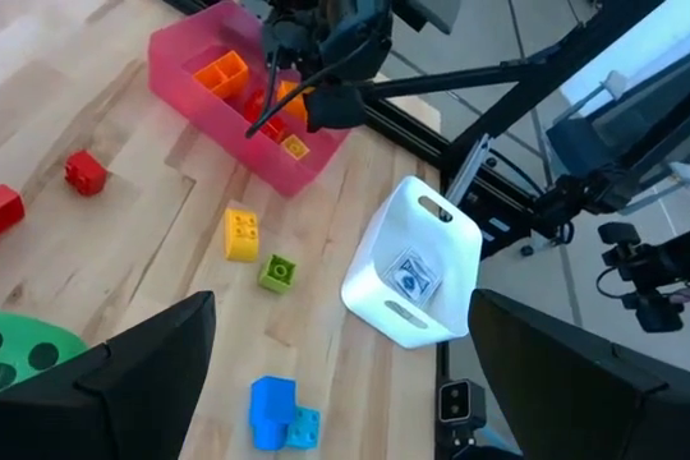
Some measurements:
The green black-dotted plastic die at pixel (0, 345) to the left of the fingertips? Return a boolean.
True
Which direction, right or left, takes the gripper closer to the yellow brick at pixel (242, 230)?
left
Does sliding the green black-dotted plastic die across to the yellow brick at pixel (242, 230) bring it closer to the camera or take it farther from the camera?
farther
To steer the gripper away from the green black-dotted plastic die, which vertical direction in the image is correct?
up
